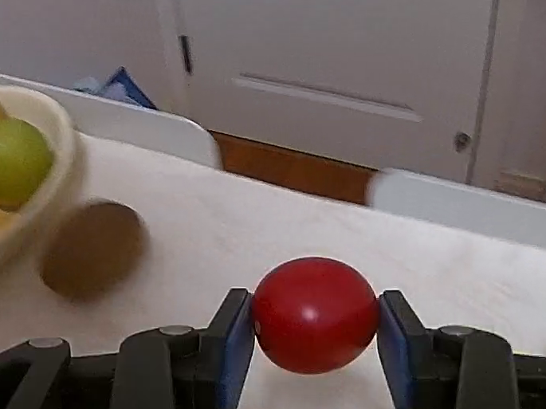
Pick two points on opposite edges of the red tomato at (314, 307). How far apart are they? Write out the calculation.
Real size ≈ 2.7 cm
Edges: (314, 257), (314, 373)
Size in pixels = 373 - 257 = 116 px
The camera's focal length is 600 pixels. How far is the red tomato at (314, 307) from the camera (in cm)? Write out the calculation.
Distance = focal length × real size / size in pixels = 600 × 2.7 / 116 = 14.0 cm
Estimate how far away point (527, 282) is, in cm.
31.0
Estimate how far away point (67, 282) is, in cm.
29.6
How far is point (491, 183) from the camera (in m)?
1.413
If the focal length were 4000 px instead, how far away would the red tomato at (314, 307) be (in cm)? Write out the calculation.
Distance = focal length × real size / size in pixels = 4000 × 2.7 / 116 = 93.1 cm
